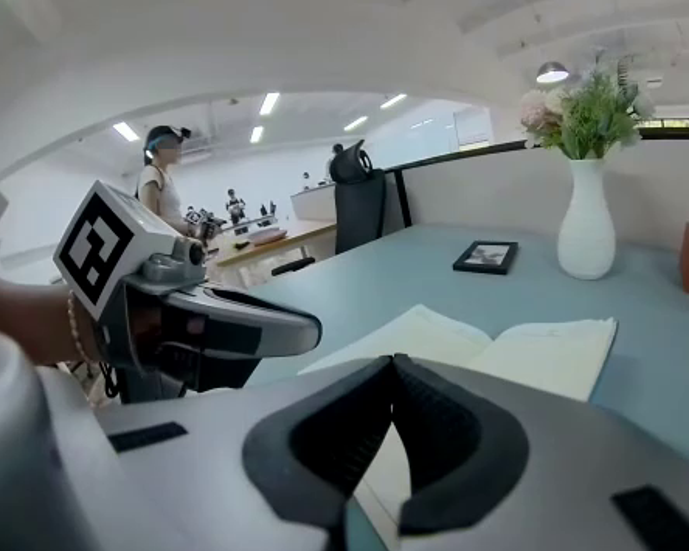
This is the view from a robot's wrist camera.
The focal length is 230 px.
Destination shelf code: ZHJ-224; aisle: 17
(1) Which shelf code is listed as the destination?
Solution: ZHJ-224
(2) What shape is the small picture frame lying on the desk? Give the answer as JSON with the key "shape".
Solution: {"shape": "rectangle"}
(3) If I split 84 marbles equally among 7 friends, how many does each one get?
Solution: Each friend gets 12 marbles.
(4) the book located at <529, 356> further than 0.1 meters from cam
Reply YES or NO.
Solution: YES
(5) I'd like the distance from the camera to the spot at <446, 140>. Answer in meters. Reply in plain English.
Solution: Looks like 4.37 meters.
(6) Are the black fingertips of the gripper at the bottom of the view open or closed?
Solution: Closed, tips touching
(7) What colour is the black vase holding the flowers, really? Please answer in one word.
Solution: White
